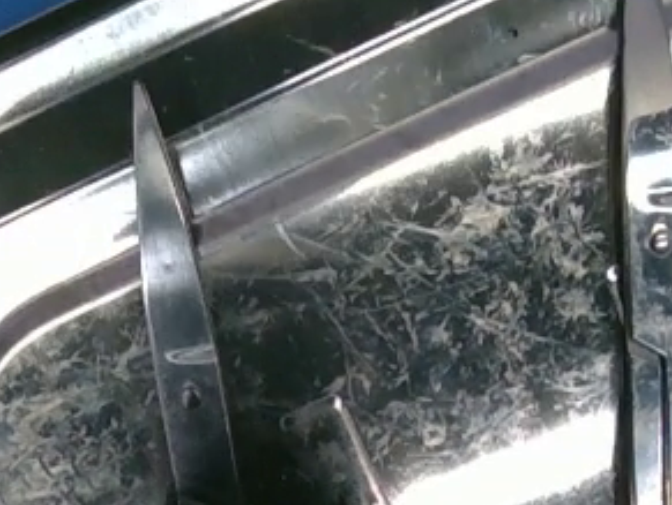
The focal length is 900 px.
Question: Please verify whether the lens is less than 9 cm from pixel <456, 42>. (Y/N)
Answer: N.

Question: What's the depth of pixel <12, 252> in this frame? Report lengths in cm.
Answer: 14

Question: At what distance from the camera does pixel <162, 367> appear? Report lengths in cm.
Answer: 14

